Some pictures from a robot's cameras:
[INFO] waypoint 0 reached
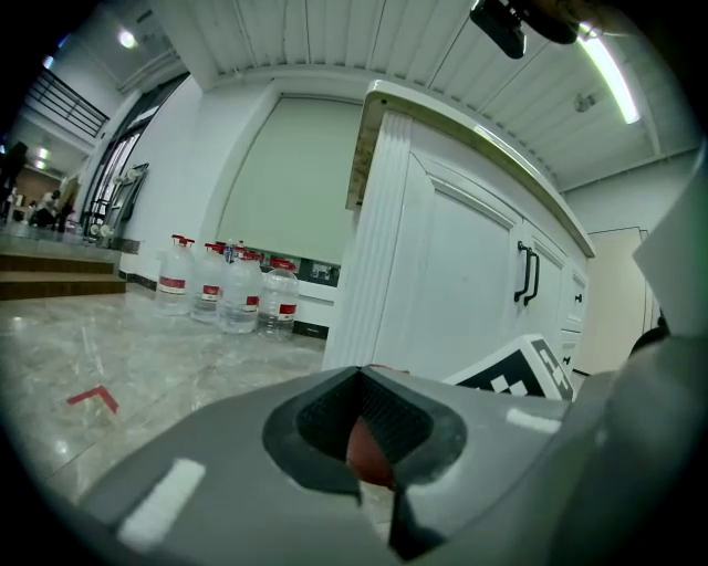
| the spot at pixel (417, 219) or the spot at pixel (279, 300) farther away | the spot at pixel (279, 300) |
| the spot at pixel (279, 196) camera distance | 131.9 cm |
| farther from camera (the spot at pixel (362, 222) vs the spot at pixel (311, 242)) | the spot at pixel (311, 242) |
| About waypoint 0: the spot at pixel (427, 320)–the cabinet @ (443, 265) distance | 8.2 cm |
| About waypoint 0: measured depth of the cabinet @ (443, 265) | 22.7 cm |
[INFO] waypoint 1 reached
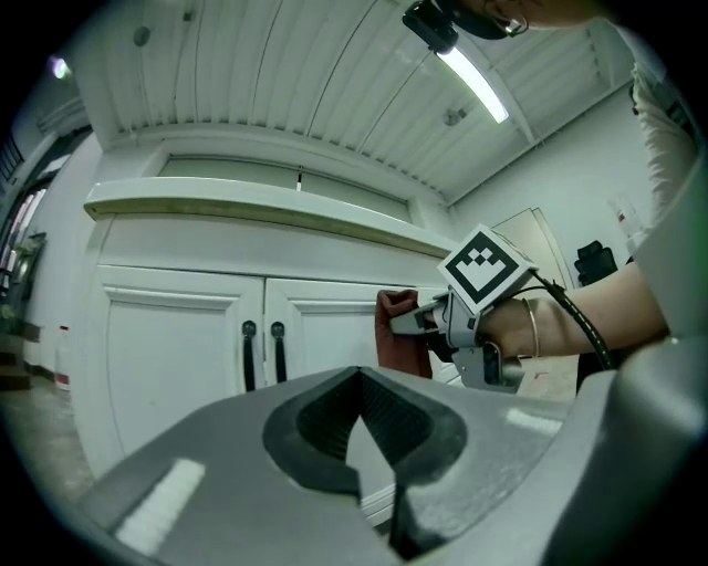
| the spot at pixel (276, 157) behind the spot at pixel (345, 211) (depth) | 134.4 cm |
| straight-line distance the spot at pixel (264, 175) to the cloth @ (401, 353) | 221.3 cm |
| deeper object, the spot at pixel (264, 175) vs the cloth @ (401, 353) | the spot at pixel (264, 175) |
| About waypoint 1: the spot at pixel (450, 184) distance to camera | 245.7 cm |
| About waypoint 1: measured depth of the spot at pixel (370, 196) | 222.9 cm |
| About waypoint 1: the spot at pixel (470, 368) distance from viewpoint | 14.7 cm |
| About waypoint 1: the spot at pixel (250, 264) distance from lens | 21.4 cm |
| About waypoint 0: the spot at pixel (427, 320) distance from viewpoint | 22.3 cm |
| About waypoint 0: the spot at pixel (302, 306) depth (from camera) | 112.6 cm |
